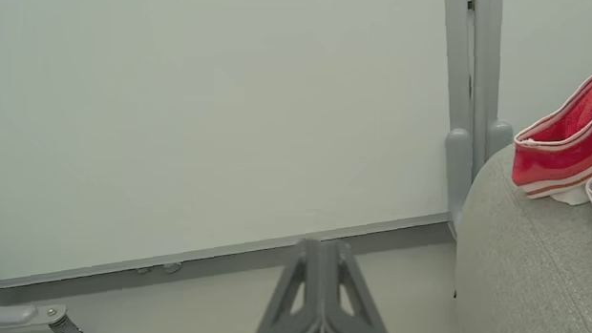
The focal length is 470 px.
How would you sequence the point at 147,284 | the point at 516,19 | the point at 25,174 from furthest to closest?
the point at 147,284, the point at 25,174, the point at 516,19

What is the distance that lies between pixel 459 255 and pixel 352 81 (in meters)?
0.347

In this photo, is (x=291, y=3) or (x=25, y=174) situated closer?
(x=291, y=3)

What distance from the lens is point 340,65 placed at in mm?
738

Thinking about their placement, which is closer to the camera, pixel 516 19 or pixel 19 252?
pixel 516 19

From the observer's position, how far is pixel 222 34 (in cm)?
72.6

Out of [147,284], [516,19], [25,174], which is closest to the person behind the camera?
[516,19]

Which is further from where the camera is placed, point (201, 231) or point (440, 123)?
point (201, 231)

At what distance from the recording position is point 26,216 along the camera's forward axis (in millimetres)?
876

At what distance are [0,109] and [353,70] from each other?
1.911 ft

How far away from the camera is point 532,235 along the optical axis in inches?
14.29

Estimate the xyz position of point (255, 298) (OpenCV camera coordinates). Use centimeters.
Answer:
(-7.5, 24.6, 84.9)

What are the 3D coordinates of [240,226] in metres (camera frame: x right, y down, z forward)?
(-0.104, 0.115, 0.872)

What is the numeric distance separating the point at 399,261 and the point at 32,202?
688 millimetres

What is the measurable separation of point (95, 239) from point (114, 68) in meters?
0.343

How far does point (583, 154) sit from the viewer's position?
32.6 cm

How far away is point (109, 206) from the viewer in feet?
2.823

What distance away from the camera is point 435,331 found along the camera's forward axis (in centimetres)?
69.4

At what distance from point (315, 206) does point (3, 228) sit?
60.0cm

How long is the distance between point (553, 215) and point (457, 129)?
0.421 m

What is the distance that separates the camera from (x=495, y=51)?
2.358 feet

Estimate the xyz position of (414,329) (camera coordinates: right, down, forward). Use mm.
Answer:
(187, 257, 707)

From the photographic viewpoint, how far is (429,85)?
0.746 m
